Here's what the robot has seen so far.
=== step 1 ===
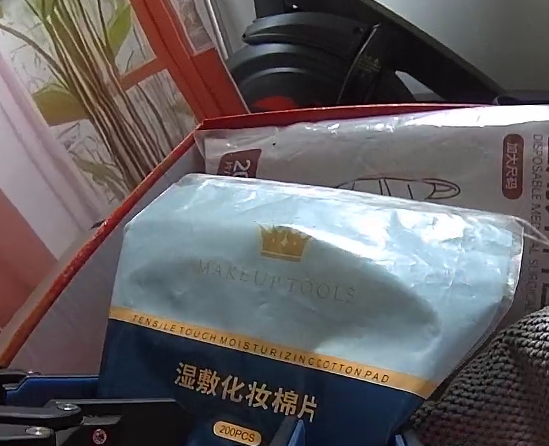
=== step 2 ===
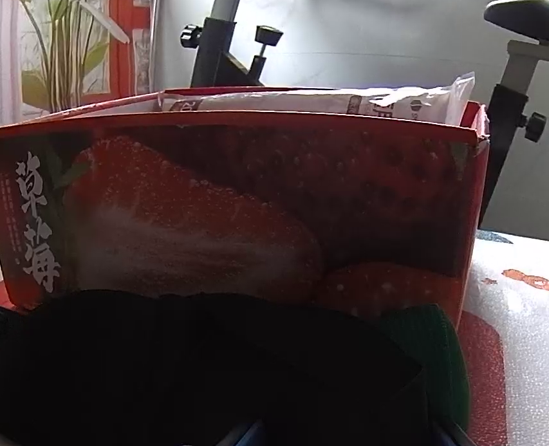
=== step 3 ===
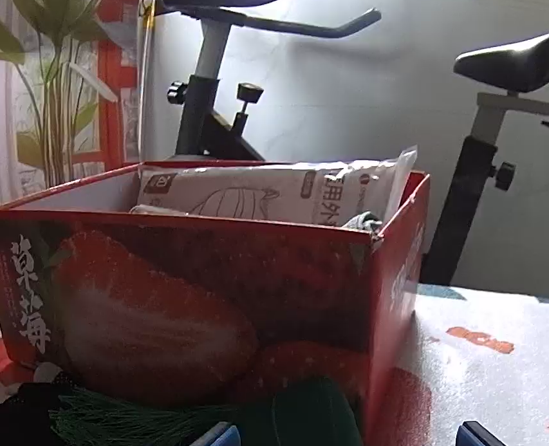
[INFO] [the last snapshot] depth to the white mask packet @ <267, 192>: 433 mm
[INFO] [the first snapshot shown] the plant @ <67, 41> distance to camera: 536 mm
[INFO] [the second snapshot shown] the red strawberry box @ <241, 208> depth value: 212 mm
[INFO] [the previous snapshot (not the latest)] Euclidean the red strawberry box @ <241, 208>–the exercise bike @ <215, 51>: 840 mm
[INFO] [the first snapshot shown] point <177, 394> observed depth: 159 mm
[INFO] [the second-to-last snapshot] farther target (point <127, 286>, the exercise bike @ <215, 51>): the exercise bike @ <215, 51>
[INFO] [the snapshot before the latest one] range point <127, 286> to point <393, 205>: 152 mm
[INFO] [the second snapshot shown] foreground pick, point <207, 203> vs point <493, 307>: point <207, 203>
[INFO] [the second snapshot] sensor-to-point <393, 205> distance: 185 mm
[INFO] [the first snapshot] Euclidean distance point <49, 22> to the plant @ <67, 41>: 37 mm
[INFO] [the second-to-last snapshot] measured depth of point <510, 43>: 732 mm
